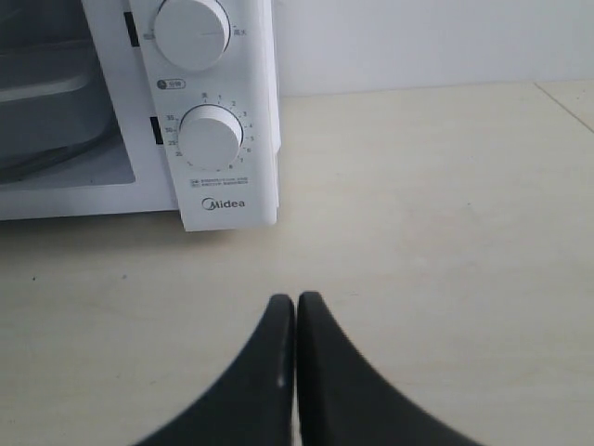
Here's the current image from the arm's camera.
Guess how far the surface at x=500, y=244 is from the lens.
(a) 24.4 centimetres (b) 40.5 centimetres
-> (b)
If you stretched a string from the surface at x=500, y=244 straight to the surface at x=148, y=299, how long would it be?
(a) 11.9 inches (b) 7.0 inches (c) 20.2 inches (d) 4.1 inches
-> (a)
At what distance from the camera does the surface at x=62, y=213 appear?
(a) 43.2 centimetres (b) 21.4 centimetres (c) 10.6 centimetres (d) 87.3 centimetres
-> (a)
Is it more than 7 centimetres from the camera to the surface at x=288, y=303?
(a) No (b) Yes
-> (b)
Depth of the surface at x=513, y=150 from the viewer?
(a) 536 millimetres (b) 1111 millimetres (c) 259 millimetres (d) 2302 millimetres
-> (a)
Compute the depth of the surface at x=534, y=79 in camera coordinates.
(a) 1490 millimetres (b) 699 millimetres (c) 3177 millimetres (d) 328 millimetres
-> (b)
